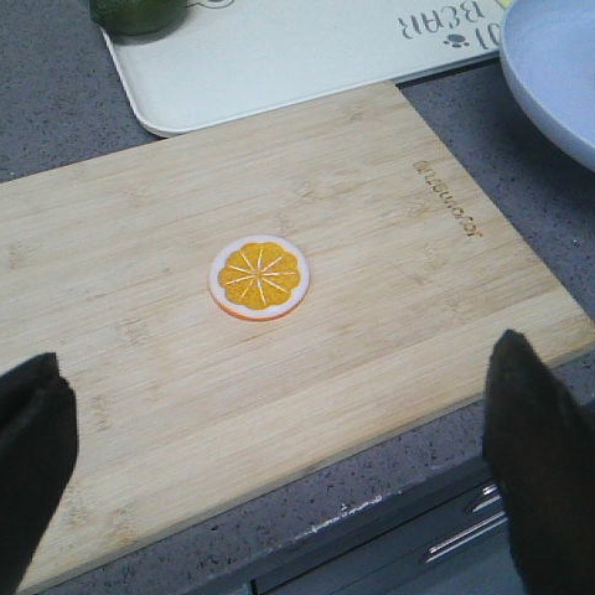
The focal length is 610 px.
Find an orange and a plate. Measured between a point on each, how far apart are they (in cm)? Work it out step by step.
Orange: at (260, 272), depth ≈ 34.2 cm
Plate: at (560, 44), depth ≈ 45.7 cm
Offset in the image plane ≈ 27.6 cm
Depth offset = 45.7 - 34.2 = 11.5 cm
Straight-line distance = √(offset in the image plane² + depth offset²) = √(27.6² + 11.5²) = 29.9 cm
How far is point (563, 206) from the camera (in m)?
0.400
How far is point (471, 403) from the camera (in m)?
0.315
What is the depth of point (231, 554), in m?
0.269
